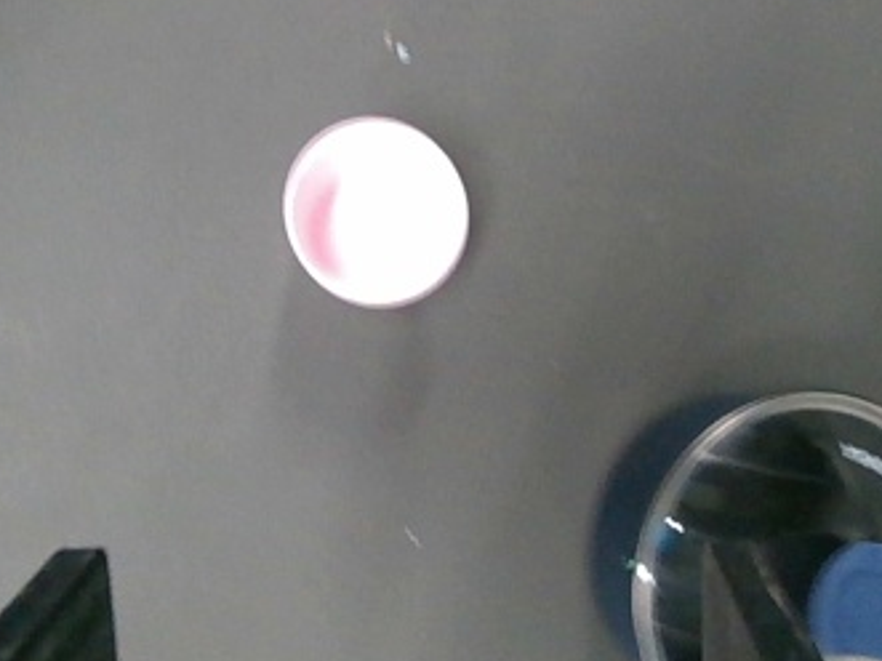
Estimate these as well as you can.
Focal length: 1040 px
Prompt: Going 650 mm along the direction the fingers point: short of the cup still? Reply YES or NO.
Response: NO

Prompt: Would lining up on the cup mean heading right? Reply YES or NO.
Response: NO

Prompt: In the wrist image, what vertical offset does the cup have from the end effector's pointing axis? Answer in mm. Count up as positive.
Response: 44

